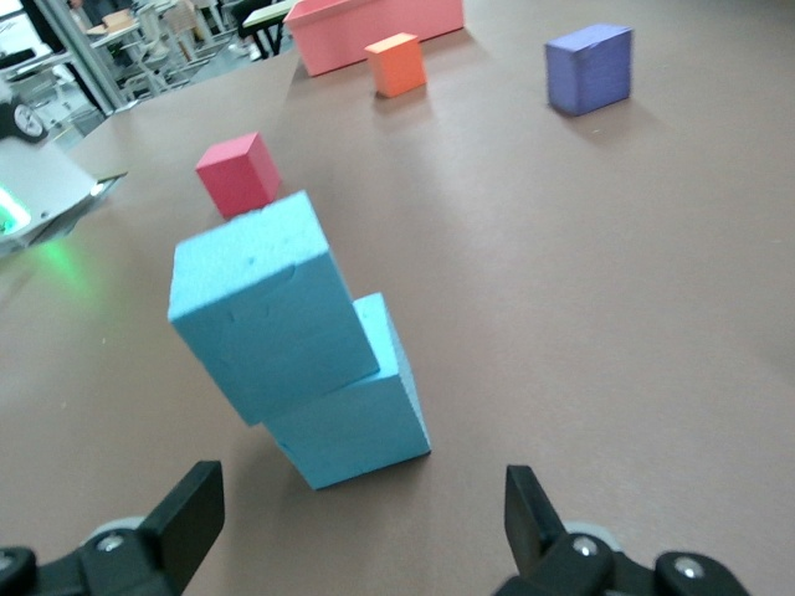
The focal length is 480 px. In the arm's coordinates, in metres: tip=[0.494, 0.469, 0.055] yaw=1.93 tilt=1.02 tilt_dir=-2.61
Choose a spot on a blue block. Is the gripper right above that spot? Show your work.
Blue block: pixel (589, 61)
Where the gripper would land: (415, 549)
Offset right in the image ≈ 0.194 m
Offset up in the image ≈ 0.381 m
Image right, in the arm's axes = (cos(yaw), sin(yaw)) = (cos(1.93), sin(1.93)) = (-0.352, 0.936)
Image up, in the arm's axes = (-sin(yaw), cos(yaw)) = (-0.936, -0.352)
Move = offset right * image right + offset up * image up = 0.194 * (-0.352, 0.936) + 0.381 * (-0.936, -0.352) = (-0.425, 0.047) m
Goal = tip + move = (0.494, 0.469) + (-0.425, 0.047) = (0.069, 0.516) m
Distance to move = sqrt((-0.425)^2 + 0.047^2) = 0.428 m
Lined up (within 0.02 m)? 0.428 >= 0.02, so no
